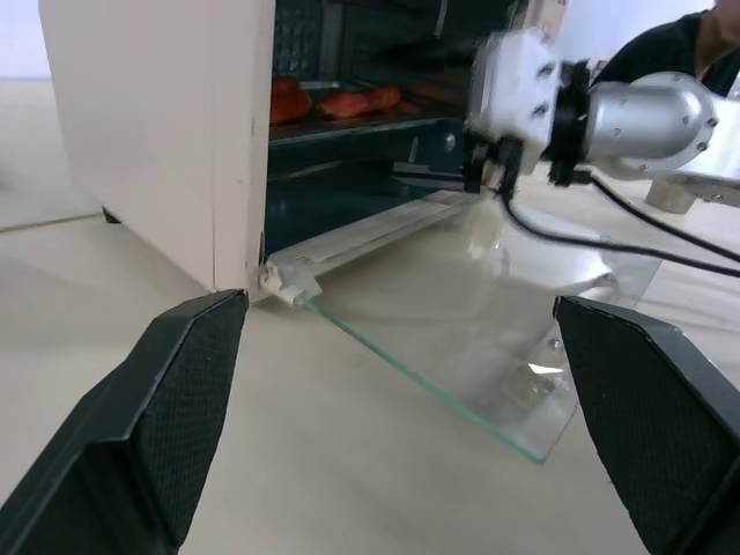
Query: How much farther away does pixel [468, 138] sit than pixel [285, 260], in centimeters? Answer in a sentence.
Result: Pixel [468, 138] is farther by 4.8 cm.
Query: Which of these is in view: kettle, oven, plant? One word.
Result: Oven
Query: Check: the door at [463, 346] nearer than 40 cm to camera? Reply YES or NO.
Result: YES
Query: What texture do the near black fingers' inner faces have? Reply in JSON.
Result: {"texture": "fine grid"}
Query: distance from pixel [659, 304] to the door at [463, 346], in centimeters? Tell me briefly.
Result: roughly 18.7 cm
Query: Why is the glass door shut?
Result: The glass door isn't shut; it's hanging open.
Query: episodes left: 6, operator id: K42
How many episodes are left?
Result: There are 6 episodes left.
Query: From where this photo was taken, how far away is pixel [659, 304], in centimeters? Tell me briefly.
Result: Looks like 35.5 cm.
